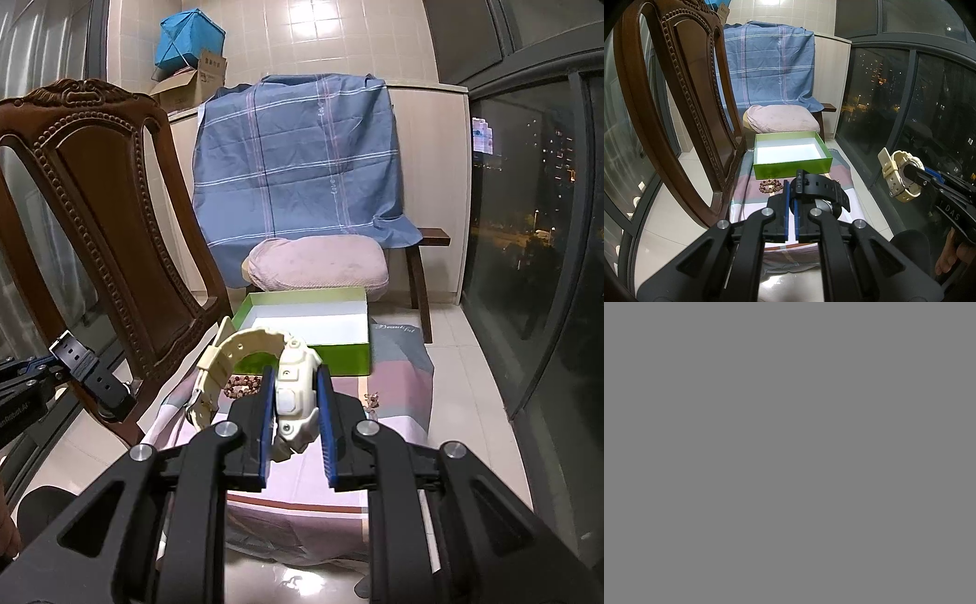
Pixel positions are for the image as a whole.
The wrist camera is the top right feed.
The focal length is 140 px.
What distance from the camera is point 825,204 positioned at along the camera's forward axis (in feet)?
0.31

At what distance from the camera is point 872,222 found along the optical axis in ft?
2.44

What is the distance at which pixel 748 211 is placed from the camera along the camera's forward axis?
37.3cm

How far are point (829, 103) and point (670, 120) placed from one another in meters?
1.52

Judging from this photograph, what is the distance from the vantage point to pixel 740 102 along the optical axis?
1.07 meters

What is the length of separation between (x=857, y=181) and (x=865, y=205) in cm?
25.7

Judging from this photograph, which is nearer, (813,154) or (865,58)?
(813,154)

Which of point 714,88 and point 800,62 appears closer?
point 714,88

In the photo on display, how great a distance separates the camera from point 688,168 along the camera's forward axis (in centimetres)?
104.2

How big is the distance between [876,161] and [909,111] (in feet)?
1.58

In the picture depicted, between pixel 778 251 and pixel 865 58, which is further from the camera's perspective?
pixel 865 58

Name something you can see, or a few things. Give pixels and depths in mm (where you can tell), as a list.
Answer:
- brown bead bracelet (770, 185)
- black watch (820, 185): 98 mm
- carved wooden chair (680, 97): 193 mm
- cream watch (899, 172)
- open green box (792, 153): 620 mm
- blue cloth (771, 62): 1048 mm

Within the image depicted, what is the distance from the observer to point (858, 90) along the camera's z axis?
3.732ft

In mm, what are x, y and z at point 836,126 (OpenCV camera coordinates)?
(517, -229, 1541)

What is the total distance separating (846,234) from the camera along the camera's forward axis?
60 mm

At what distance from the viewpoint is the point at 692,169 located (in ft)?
3.46

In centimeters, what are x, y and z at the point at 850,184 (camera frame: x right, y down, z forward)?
(22.2, 13.5, 47.4)

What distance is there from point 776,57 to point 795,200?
123.2 cm
